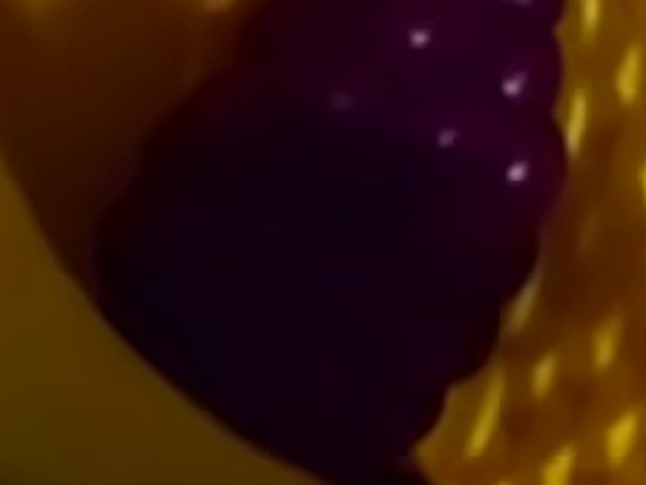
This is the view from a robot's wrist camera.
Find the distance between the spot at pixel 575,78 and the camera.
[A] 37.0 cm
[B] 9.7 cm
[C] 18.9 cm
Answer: [C] 18.9 cm
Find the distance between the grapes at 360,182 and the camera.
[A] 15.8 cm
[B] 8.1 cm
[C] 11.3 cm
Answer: [A] 15.8 cm
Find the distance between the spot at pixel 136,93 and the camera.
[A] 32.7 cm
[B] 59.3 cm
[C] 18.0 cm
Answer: [C] 18.0 cm
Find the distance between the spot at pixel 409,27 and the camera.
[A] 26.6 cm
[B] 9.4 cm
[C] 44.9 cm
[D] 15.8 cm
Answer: [D] 15.8 cm
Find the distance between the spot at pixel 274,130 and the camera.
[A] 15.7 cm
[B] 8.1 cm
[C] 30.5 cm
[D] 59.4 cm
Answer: [A] 15.7 cm
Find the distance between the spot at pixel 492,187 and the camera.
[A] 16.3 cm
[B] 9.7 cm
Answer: [A] 16.3 cm
